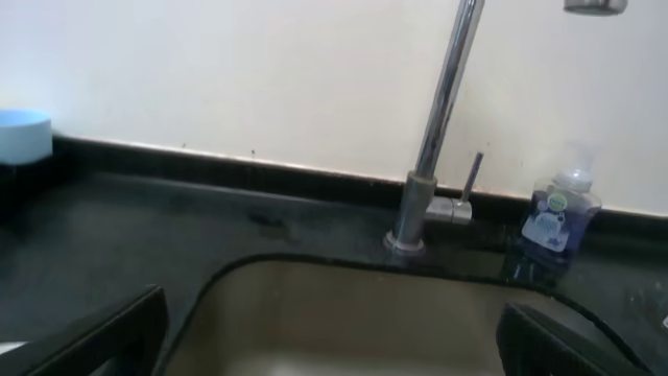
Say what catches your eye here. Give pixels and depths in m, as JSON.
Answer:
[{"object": "faucet", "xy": [438, 115], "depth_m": 0.371}, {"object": "soap bottle", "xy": [559, 213], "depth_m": 0.435}]

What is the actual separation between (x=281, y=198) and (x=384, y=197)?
0.492ft

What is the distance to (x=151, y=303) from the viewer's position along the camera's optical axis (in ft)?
0.296

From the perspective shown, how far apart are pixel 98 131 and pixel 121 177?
72mm

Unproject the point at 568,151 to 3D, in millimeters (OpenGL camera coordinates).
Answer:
(342, 57, -493)

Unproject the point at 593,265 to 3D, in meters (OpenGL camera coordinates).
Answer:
(0.350, -0.100, -0.455)

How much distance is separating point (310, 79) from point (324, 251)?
22.3 cm

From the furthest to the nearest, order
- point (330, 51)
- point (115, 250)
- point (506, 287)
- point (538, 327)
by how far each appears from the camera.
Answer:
point (330, 51), point (506, 287), point (115, 250), point (538, 327)

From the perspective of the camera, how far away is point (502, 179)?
51.0 centimetres

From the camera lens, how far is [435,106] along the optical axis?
37.2 centimetres

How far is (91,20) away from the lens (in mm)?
423

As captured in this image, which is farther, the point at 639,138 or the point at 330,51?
the point at 639,138

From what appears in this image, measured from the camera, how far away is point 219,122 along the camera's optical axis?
1.557 ft

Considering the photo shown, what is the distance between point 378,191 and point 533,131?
0.235 meters

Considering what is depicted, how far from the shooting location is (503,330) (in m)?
0.096

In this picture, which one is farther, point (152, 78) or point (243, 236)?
point (152, 78)

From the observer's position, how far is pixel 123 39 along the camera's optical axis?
1.415 ft

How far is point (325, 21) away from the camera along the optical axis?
42.2 centimetres
